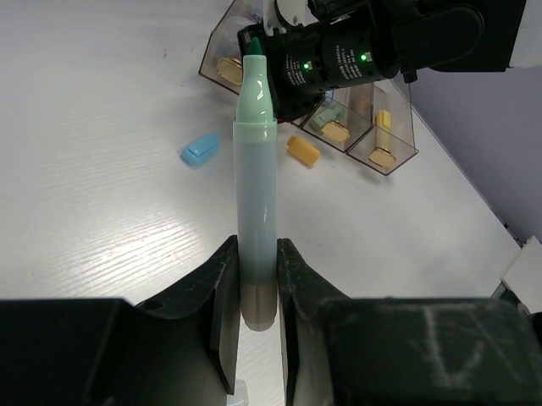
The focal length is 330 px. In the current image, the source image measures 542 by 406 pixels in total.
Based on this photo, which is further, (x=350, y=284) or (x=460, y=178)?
(x=460, y=178)

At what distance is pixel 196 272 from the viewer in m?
0.098

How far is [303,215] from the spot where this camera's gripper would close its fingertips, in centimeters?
25.4

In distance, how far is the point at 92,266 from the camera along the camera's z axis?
27.0cm

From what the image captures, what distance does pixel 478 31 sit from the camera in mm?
215

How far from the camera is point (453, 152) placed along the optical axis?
69.3 cm

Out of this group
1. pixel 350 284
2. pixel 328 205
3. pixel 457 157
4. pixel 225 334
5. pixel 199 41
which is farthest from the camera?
pixel 457 157

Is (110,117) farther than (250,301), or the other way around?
(110,117)

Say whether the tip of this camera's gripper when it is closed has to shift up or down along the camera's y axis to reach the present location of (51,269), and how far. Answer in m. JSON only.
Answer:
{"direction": "down", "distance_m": 0.032}

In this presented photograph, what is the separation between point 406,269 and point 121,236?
0.347 metres

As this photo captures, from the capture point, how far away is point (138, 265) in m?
0.287

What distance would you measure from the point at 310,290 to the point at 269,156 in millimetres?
44

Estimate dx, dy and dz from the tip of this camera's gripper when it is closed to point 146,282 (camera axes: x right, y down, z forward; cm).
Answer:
(-10.3, 4.8, 13.4)

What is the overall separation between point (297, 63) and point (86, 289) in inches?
10.45

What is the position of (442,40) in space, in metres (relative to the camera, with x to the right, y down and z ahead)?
(0.117, -0.116, 0.227)

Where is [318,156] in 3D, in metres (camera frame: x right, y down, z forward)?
(0.058, -0.067, 0.434)

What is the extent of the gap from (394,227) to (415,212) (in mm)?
64

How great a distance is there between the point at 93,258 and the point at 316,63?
254 millimetres

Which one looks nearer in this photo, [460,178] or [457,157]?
[460,178]

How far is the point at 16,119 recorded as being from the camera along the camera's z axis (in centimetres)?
29.8

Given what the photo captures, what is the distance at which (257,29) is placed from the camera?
1.027 ft

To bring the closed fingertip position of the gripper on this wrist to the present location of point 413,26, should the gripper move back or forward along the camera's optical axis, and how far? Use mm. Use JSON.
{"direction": "forward", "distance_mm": 81}

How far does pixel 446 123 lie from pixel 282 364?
768 mm

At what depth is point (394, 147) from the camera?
46.1 cm

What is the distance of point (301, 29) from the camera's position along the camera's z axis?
0.313 m

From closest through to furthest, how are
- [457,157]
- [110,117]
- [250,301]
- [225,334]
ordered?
[225,334] < [250,301] < [110,117] < [457,157]

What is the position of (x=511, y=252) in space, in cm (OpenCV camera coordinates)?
(41.9, 7.9, 57.8)
